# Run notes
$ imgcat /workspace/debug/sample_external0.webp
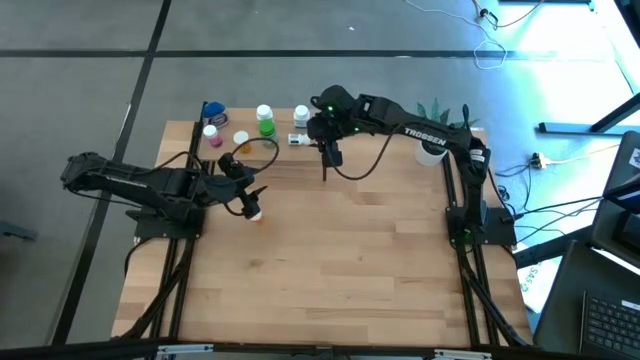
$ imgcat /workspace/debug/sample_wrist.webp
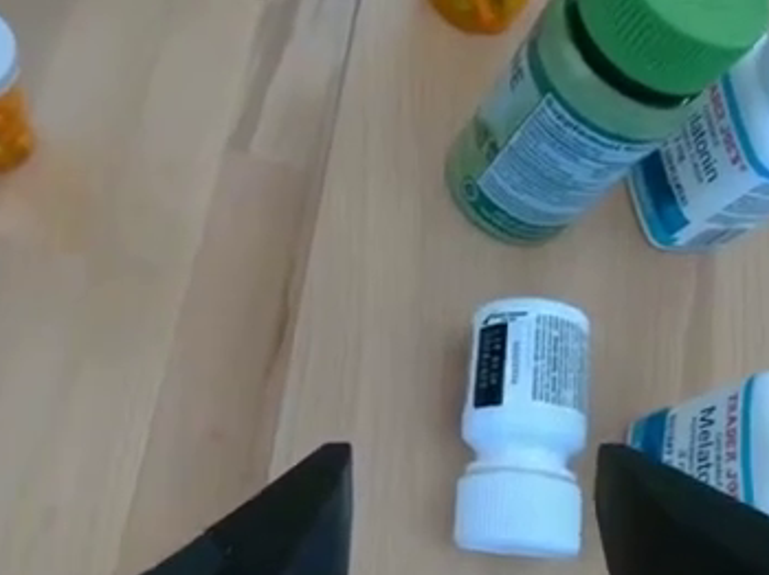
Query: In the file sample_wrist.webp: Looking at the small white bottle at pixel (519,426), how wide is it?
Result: 1.3 inches
